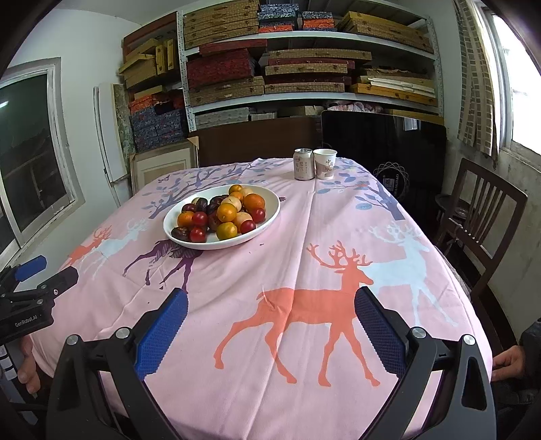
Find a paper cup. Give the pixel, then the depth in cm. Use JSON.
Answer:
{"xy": [325, 163], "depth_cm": 57.7}

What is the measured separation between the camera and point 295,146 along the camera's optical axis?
4.298 ft

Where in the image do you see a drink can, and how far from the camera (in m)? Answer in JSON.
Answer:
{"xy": [303, 164], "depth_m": 0.596}

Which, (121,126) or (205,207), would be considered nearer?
(205,207)

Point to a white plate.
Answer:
(271,217)

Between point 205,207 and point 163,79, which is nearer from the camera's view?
point 205,207

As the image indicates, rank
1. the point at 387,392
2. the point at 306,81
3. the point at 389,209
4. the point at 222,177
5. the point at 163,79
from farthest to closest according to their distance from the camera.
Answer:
the point at 163,79, the point at 306,81, the point at 222,177, the point at 389,209, the point at 387,392

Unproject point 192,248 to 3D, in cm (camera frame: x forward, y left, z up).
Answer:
(34.9, 14.0, -3.1)

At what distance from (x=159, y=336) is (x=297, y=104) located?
1.58 metres

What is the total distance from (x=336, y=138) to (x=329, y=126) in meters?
0.09

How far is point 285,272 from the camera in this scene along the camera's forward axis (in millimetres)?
306

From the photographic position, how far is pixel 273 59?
1.04m

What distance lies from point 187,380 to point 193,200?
1.313ft

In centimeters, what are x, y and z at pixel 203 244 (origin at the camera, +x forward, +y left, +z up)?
(33.1, 11.4, -2.3)

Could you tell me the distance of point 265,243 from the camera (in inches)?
14.96

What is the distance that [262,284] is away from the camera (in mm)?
290

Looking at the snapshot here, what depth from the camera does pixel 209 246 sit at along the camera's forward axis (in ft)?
1.10

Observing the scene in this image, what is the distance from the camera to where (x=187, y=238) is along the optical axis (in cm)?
37.2

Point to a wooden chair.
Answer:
[480, 220]

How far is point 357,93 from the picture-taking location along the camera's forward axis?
109.2 cm

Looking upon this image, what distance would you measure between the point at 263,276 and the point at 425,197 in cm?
152.8
